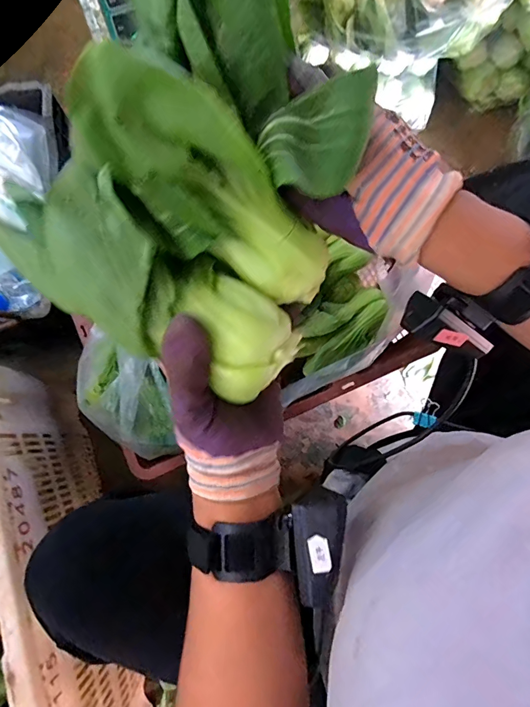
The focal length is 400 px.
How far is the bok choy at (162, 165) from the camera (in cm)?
21.7
